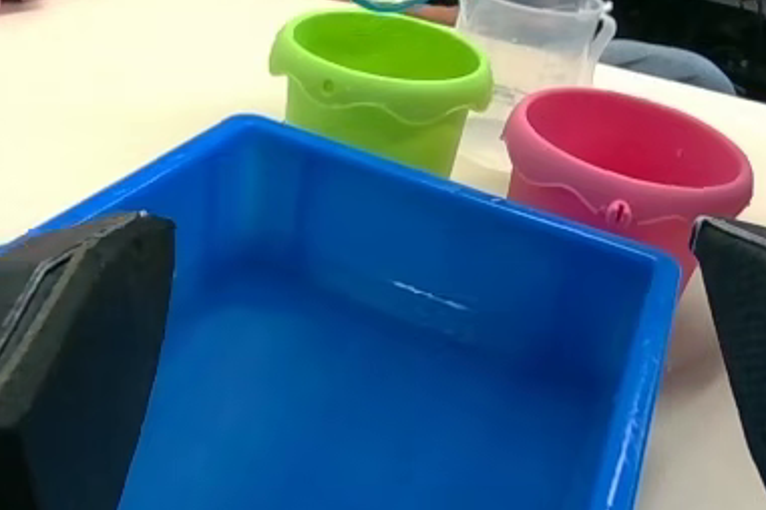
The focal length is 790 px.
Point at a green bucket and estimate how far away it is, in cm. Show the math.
Location: (385, 85)
Endpoints: (276, 44), (468, 110)
Apparent size = √((468 - 276)² + (110 - 44)²) = 203 px
Physical size ≈ 9.9 cm
Depth = focal length × physical size / apparent size = 790 × 9.9 / 203 = 38.5 cm
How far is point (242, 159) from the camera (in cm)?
33.5
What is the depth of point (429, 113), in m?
0.374
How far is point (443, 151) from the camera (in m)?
0.402
